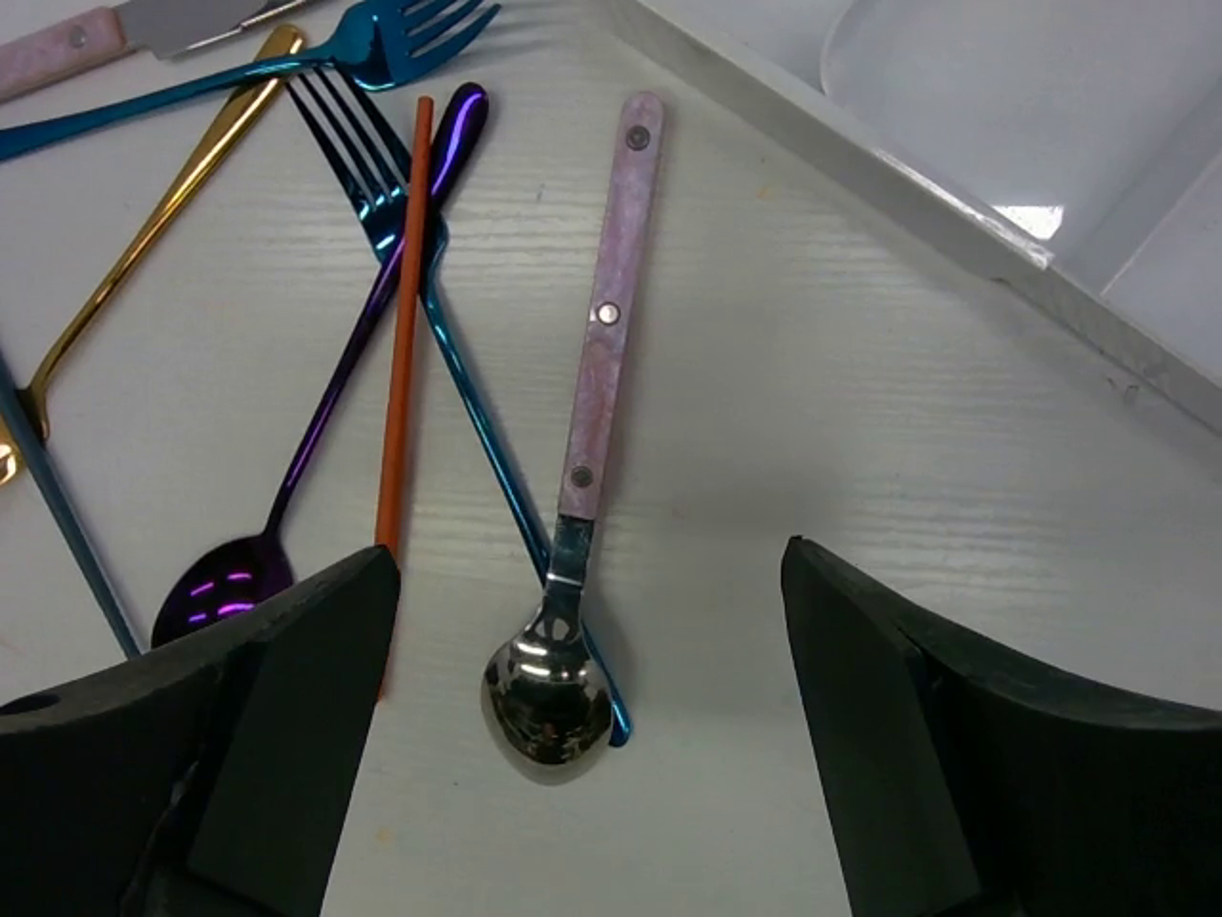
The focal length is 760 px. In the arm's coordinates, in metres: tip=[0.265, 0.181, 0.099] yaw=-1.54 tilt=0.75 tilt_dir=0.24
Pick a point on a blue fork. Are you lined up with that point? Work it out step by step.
Blue fork: at (384, 46)
Where the gripper would land, going straight down: (648, 491)
Gap right in the image: about -0.072 m
Gap up in the image: about 0.127 m
Image right, in the arm's axes = (cos(yaw), sin(yaw)) = (cos(-1.54), sin(-1.54)) = (0.031, -1.000)
Image up, in the arm's axes = (-sin(yaw), cos(yaw)) = (1.000, 0.031)
Move = gap right * image right + gap up * image up = -0.072 * (0.031, -1.000) + 0.127 * (1.000, 0.031) = (0.125, 0.076) m
Goal = tip + move = (0.265, 0.181) + (0.125, 0.076) = (0.390, 0.257) m
Length of the move = sqrt(0.125^2 + 0.076^2) = 0.146 m
Lined up (within 0.02 m)? 0.146 >= 0.02, so no
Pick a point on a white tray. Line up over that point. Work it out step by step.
White tray: at (1037, 134)
Where the gripper would land, going straight down: (648, 491)
Gap right in the image: about 0.100 m
Gap up in the image: about 0.094 m
Image right, in the arm's axes = (cos(yaw), sin(yaw)) = (cos(-1.54), sin(-1.54)) = (0.031, -1.000)
Image up, in the arm's axes = (-sin(yaw), cos(yaw)) = (1.000, 0.031)
Move = gap right * image right + gap up * image up = 0.100 * (0.031, -1.000) + 0.094 * (1.000, 0.031) = (0.097, -0.097) m
Goal = tip + move = (0.265, 0.181) + (0.097, -0.097) = (0.362, 0.084) m
Length of the move = sqrt(0.097^2 + (-0.097)^2) = 0.137 m
Lined up before the move (within 0.02 m)? 0.137 >= 0.02, so no
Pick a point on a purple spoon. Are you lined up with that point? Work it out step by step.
Purple spoon: at (243, 572)
Where the gripper would land, going straight down: (648, 491)
Gap right in the image: about -0.133 m
Gap up in the image: about -0.029 m
Image right, in the arm's axes = (cos(yaw), sin(yaw)) = (cos(-1.54), sin(-1.54)) = (0.031, -1.000)
Image up, in the arm's axes = (-sin(yaw), cos(yaw)) = (1.000, 0.031)
Move = gap right * image right + gap up * image up = -0.133 * (0.031, -1.000) + (-0.029) * (1.000, 0.031) = (-0.033, 0.132) m
Goal = tip + move = (0.265, 0.181) + (-0.033, 0.132) = (0.232, 0.313) m
Length of the move = sqrt((-0.033)^2 + 0.132^2) = 0.136 m
Lined up (within 0.02 m)? 0.136 >= 0.02, so no
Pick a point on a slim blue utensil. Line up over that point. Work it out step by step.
Slim blue utensil: at (31, 447)
Where the gripper would land, going straight down: (648, 491)
Gap right in the image: about -0.213 m
Gap up in the image: about 0.012 m
Image right, in the arm's axes = (cos(yaw), sin(yaw)) = (cos(-1.54), sin(-1.54)) = (0.031, -1.000)
Image up, in the arm's axes = (-sin(yaw), cos(yaw)) = (1.000, 0.031)
Move = gap right * image right + gap up * image up = -0.213 * (0.031, -1.000) + 0.012 * (1.000, 0.031) = (0.005, 0.213) m
Goal = tip + move = (0.265, 0.181) + (0.005, 0.213) = (0.270, 0.394) m
Length of the move = sqrt(0.005^2 + 0.213^2) = 0.213 m
Lined up before the move (within 0.02 m)? 0.213 >= 0.02, so no
